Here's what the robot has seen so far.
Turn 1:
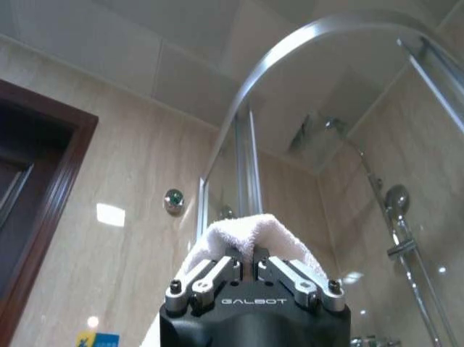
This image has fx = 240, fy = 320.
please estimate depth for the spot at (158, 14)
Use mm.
1020
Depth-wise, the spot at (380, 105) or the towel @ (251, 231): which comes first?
towel @ (251, 231)
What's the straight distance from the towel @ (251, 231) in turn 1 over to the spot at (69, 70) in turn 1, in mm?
1319
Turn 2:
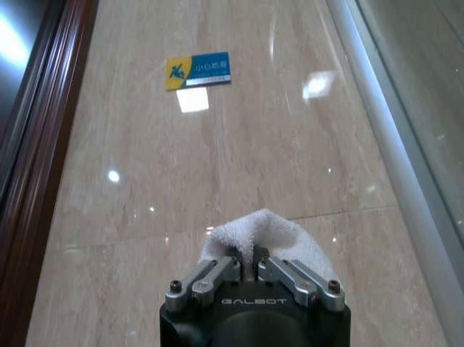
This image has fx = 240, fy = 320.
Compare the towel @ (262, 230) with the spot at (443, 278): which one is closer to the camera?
towel @ (262, 230)
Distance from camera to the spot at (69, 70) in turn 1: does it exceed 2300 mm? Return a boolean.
false
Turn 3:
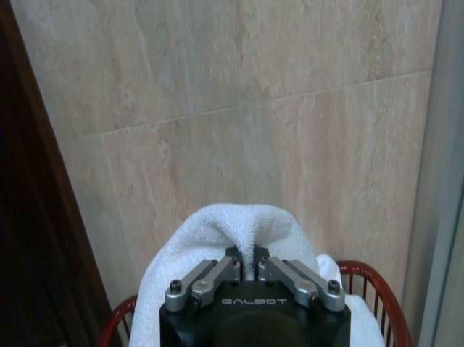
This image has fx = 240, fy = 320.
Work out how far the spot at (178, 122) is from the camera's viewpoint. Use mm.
347
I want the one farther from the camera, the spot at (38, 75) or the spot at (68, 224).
spot at (68, 224)
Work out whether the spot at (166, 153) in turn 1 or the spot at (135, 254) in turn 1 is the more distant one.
spot at (166, 153) in turn 1
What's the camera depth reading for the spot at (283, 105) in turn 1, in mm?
1293
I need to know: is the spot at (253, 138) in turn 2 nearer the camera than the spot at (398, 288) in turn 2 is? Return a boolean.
false
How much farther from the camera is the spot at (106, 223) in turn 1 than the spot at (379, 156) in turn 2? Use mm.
537
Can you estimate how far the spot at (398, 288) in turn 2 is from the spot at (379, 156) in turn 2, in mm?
149
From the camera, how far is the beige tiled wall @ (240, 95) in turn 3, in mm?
338
